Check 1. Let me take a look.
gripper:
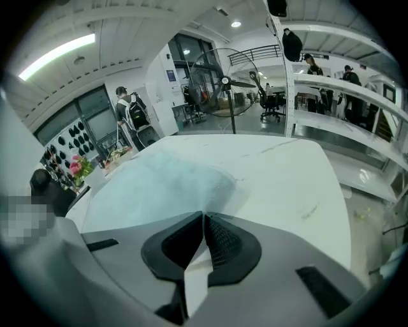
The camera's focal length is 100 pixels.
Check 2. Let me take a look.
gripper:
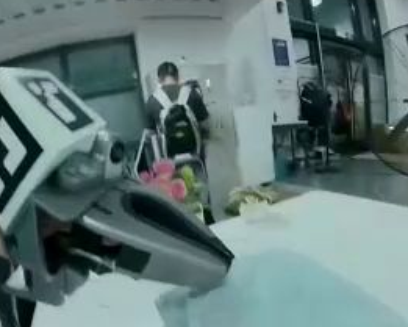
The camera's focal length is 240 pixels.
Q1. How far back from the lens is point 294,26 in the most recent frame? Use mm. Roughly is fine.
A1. 3961

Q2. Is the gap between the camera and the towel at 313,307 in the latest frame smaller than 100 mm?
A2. no

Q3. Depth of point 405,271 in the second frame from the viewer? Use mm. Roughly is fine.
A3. 208

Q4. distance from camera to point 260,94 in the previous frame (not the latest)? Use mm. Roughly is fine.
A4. 1630

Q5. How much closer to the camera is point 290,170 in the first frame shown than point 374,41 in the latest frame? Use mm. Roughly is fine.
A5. 4481

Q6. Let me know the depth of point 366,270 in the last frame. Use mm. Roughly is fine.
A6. 233

